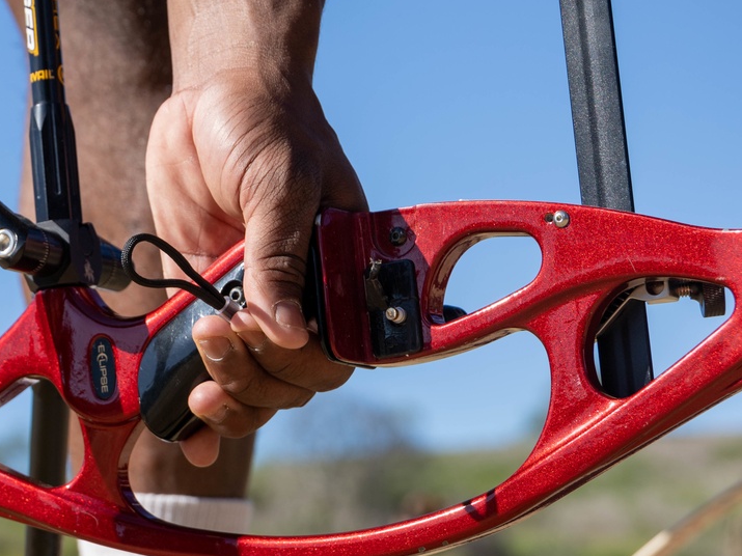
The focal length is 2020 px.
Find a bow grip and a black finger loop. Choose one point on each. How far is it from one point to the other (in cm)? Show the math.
Bow grip: at (175, 368), depth ≈ 93.1 cm
Black finger loop: at (184, 267), depth ≈ 90.1 cm
Gap across the image ≈ 4.6 cm
Depth gap = 93.1 − 90.1 = 3.0 cm
Distance = √(gap across the image² + depth gap²) = √(4.6² + 3.0²) = 5.5 cm
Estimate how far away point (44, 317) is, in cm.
97.6
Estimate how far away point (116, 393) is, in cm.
96.0
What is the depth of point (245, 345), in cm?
89.8
